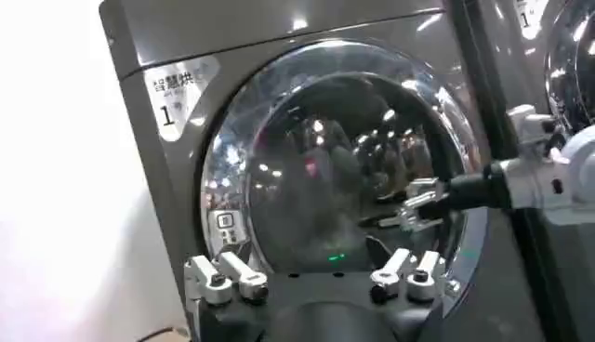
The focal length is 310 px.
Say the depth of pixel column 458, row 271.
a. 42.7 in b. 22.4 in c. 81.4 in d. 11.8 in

b. 22.4 in

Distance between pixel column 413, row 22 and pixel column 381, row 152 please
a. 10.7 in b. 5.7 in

a. 10.7 in

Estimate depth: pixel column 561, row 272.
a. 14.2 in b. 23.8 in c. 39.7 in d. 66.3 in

b. 23.8 in

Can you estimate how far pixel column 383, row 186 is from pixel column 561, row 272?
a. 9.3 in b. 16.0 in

b. 16.0 in

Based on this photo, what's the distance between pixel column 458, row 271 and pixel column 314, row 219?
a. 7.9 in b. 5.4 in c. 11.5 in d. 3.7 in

c. 11.5 in

